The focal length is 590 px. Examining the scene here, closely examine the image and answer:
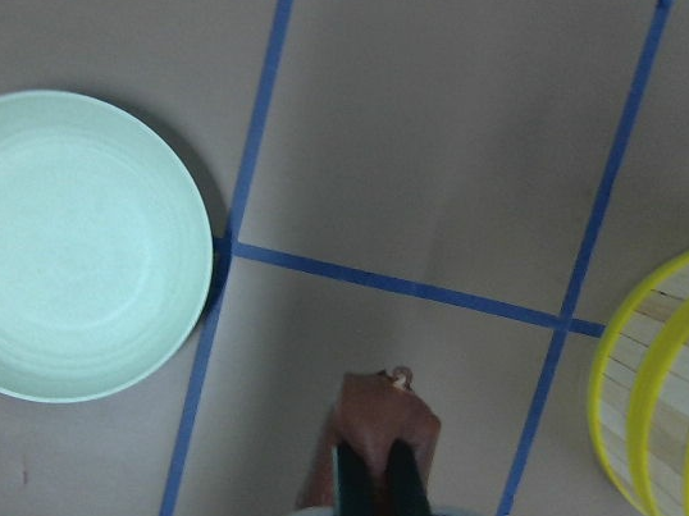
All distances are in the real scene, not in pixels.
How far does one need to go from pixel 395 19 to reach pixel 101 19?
0.626 ft

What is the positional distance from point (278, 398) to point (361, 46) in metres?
0.249

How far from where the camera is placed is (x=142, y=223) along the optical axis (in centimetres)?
39.5

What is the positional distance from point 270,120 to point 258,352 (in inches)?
6.30

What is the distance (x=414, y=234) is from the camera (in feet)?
1.352

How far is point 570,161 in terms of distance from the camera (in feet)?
1.355

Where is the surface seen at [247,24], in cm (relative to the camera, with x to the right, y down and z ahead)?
(-6.3, -15.2, 38.8)

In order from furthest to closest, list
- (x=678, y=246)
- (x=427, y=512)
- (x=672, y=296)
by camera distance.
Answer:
(x=678, y=246), (x=672, y=296), (x=427, y=512)

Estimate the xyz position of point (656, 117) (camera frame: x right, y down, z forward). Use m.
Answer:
(0.214, -0.097, 0.413)

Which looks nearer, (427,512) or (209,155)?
(427,512)

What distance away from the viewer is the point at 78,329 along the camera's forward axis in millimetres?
401

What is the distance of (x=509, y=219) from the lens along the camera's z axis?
1.362 ft

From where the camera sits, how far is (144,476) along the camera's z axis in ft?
1.380

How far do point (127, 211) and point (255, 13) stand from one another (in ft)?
0.511

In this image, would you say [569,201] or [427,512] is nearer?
[427,512]

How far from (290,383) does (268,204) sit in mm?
128

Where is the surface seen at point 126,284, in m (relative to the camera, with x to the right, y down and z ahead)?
(-0.149, 0.018, 0.400)

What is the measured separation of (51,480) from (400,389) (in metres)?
0.363

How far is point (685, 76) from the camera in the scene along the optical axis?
1.349 ft

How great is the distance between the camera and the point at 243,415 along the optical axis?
0.420 m

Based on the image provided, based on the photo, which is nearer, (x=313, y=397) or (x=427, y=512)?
(x=427, y=512)

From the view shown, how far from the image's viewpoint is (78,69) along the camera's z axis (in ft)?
1.261

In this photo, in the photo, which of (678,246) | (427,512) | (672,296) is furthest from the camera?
(678,246)
